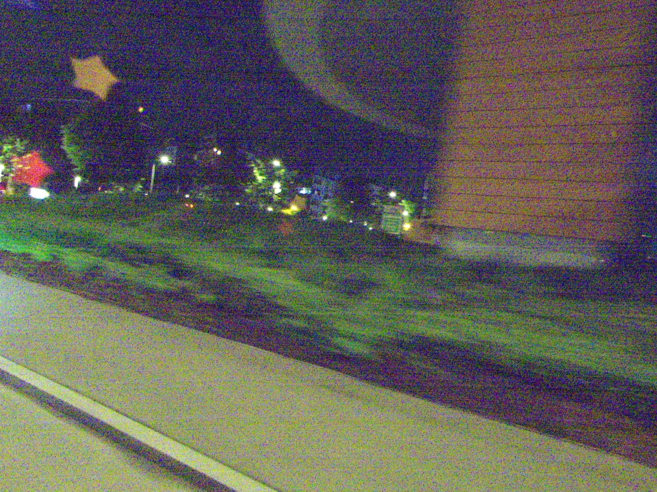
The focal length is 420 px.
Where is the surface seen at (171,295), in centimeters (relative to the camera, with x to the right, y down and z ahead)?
(-276, 85, 759)

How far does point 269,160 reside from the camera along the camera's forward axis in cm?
5812

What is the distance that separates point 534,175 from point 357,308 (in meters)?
4.03

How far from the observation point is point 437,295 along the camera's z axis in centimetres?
619

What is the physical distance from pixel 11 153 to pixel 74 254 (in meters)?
65.8

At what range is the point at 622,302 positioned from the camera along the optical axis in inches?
212

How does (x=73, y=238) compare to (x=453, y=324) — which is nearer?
(x=453, y=324)

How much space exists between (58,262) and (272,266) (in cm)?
528

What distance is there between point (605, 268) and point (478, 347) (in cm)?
327

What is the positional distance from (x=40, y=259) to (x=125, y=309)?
4.61m

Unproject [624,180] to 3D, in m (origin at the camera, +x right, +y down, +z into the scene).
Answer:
(4.66, -0.99, 6.49)

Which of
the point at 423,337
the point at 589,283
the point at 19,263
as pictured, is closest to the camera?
the point at 423,337

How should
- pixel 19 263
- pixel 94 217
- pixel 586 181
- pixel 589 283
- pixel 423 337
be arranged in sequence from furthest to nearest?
pixel 94 217
pixel 19 263
pixel 586 181
pixel 589 283
pixel 423 337

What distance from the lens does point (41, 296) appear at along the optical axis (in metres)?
7.49

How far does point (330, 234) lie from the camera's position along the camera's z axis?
29.7 ft

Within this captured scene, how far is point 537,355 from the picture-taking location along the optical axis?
4.42 m

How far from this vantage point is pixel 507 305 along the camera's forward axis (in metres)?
5.67

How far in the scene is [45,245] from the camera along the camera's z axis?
33.9ft

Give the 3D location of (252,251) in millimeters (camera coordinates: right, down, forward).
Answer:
(-1572, 112, 8923)

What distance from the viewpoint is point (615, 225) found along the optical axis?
6548 mm

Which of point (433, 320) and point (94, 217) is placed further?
point (94, 217)

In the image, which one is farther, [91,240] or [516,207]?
[91,240]

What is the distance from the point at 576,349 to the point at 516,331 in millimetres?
638
